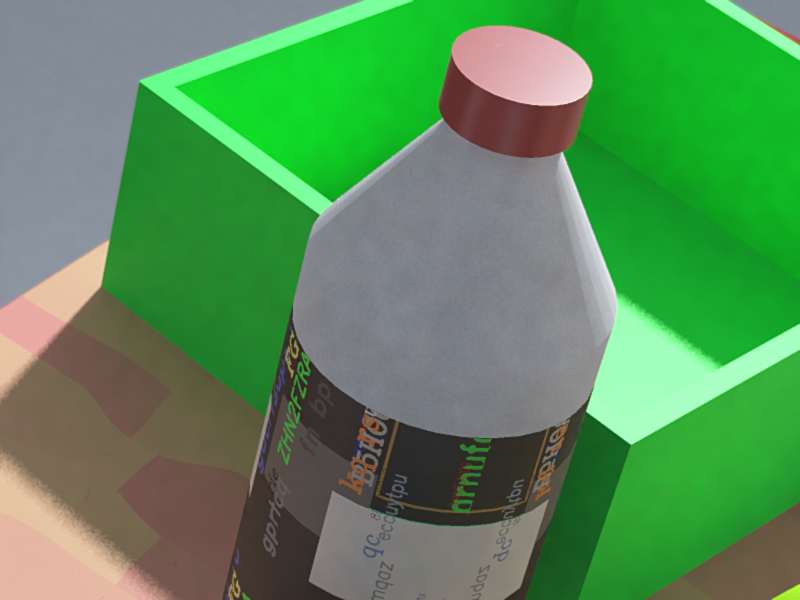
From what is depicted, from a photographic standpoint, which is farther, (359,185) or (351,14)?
(351,14)

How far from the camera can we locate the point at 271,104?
0.789m

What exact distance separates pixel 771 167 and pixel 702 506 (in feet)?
0.543

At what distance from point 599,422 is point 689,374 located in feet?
0.469

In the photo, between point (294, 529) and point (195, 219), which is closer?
point (294, 529)

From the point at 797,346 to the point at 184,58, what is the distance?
2.016 meters

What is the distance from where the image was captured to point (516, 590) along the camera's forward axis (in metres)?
0.639

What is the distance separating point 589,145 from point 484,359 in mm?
324

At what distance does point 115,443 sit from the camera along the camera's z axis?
734 millimetres

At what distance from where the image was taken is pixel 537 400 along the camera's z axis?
59.4 cm

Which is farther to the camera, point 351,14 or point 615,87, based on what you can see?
point 615,87

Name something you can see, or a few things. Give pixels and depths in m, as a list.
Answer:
- bottle (437,352): 0.582 m

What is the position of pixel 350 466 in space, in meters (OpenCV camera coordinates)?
(-0.011, 0.036, 0.604)

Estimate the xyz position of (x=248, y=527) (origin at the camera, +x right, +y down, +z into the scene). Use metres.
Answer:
(-0.035, 0.052, 0.643)

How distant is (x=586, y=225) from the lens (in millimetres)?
600

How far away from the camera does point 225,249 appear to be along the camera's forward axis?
745 mm

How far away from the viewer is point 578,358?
59.4 centimetres

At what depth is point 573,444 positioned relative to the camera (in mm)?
622
